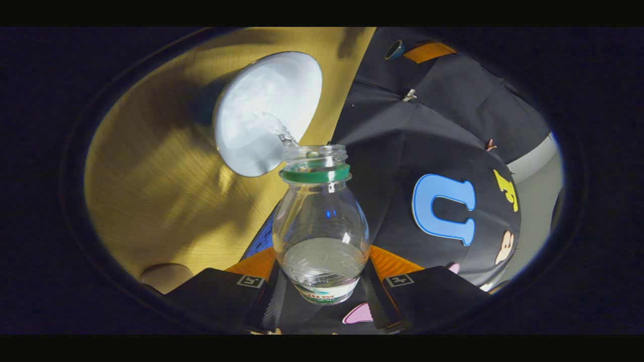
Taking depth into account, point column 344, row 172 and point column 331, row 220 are 3 cm apart.
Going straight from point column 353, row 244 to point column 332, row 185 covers 4 cm.
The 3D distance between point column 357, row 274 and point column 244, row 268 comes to 8 cm.
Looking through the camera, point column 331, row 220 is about 8 cm away.
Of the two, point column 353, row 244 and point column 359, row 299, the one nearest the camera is point column 353, row 244.
